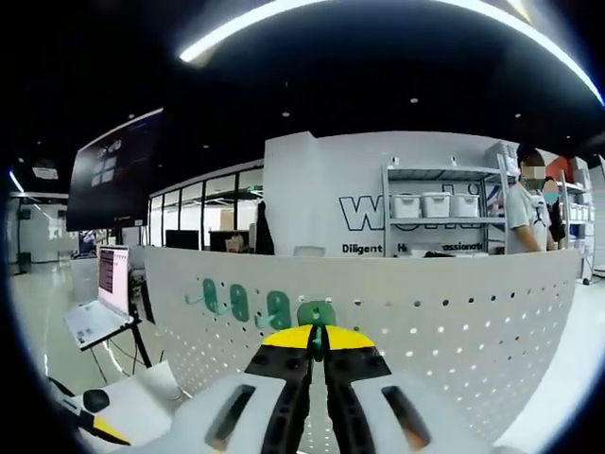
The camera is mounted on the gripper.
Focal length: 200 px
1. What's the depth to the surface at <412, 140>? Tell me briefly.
About 2.36 meters.
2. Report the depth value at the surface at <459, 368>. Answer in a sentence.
It's 0.12 meters away.
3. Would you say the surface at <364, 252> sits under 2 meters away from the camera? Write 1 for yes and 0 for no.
0
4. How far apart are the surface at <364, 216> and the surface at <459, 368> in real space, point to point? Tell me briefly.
2.57 meters or so.
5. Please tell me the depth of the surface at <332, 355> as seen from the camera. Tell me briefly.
0.07 meters, roughly.
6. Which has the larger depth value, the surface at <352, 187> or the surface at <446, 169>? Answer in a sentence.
That would be the surface at <352, 187>.
